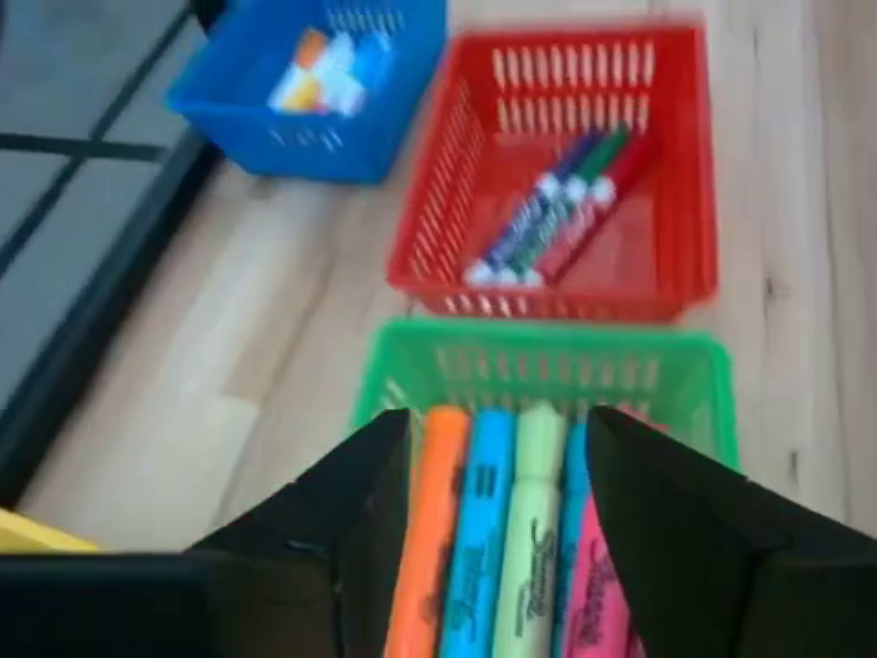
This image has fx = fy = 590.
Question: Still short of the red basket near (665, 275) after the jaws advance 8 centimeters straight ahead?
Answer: yes

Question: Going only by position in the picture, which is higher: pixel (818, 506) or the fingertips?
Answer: the fingertips

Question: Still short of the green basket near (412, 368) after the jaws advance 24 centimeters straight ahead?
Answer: no

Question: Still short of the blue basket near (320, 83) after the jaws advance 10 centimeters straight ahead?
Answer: yes

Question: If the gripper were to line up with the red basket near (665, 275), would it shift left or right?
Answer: right

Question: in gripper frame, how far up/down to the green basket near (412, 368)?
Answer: down: 28 millimeters

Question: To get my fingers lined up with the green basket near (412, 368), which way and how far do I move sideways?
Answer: left: 24 millimeters

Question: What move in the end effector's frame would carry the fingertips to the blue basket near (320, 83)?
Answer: left: 87 millimeters, then up: 76 millimeters, then forward: 281 millimeters

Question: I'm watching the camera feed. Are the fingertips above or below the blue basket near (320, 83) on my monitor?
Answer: below

